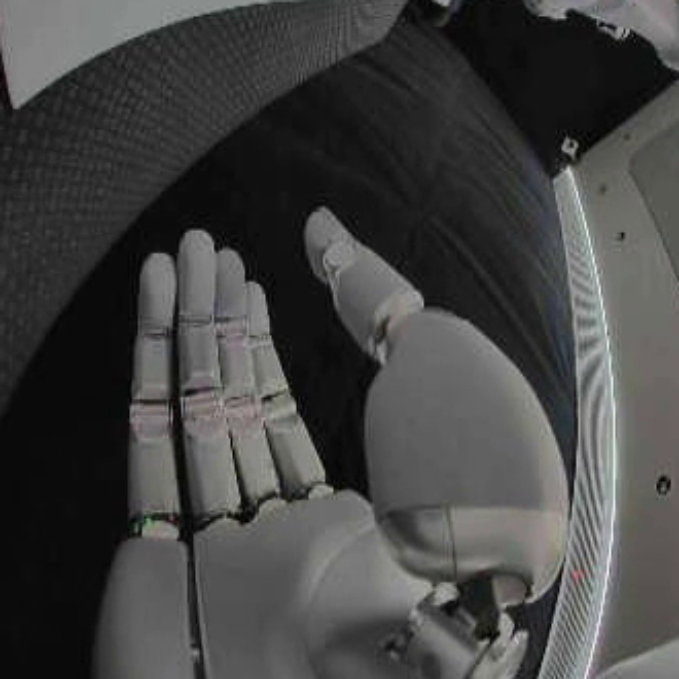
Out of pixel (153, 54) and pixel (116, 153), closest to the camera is pixel (153, 54).
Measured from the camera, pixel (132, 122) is 12.9 centimetres away.
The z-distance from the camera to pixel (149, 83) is 12.2 centimetres.
